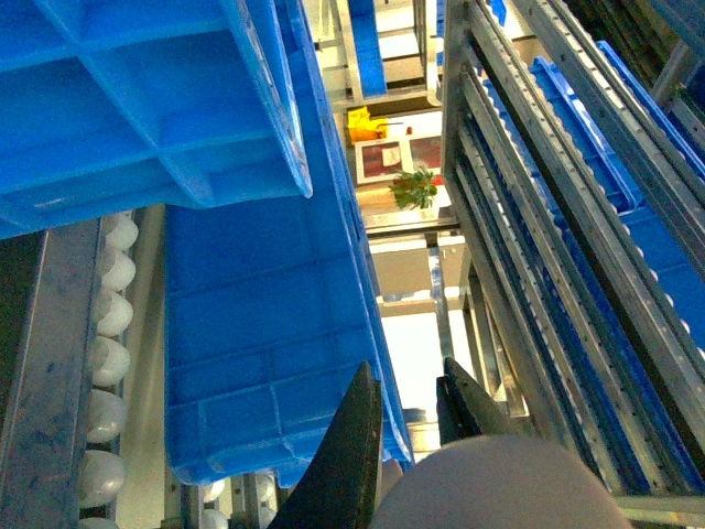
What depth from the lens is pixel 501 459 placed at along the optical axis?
0.065 m

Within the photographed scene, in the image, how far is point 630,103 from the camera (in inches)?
20.26

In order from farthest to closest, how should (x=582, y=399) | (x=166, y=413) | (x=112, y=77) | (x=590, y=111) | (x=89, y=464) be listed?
(x=582, y=399)
(x=590, y=111)
(x=166, y=413)
(x=89, y=464)
(x=112, y=77)

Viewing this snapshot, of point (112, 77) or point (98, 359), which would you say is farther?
point (98, 359)

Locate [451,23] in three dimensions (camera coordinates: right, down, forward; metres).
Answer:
(0.184, -0.530, 0.921)

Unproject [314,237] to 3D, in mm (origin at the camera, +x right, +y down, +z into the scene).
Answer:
(-40, -30, 358)

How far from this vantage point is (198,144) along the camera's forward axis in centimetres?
9.6

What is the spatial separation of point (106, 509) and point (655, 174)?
571 millimetres

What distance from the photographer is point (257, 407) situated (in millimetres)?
306

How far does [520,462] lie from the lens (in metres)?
0.065

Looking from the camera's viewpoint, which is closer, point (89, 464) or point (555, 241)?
point (89, 464)

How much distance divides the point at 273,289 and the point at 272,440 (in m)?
0.110

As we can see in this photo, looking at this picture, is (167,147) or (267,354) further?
(267,354)

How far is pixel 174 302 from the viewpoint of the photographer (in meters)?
0.350

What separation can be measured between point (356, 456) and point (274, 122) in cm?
6.6

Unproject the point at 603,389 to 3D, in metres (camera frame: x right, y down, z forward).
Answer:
(0.412, 0.198, 0.753)

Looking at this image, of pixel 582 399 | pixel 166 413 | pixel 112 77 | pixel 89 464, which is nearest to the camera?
pixel 112 77

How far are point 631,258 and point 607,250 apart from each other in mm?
31

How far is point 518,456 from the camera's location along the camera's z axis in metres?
0.065

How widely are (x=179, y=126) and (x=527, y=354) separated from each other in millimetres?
1023

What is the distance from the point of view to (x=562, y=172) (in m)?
0.670

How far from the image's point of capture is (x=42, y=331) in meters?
0.202

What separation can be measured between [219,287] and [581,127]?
852mm
